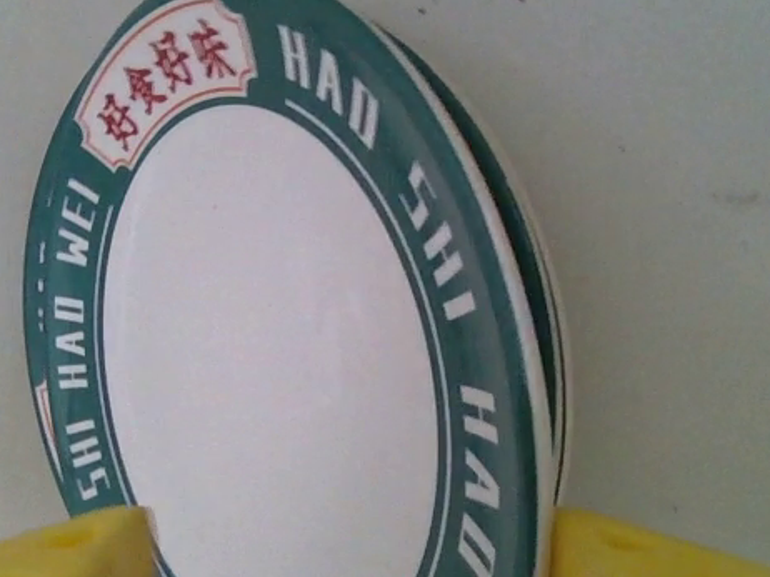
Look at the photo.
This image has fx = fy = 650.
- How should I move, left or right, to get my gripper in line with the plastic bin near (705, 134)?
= right
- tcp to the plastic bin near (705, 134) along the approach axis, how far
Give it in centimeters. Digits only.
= 4.2
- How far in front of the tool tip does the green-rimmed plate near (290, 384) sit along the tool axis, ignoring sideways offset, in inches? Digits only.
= 1.9
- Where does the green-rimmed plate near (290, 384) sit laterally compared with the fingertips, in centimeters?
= left 1.2
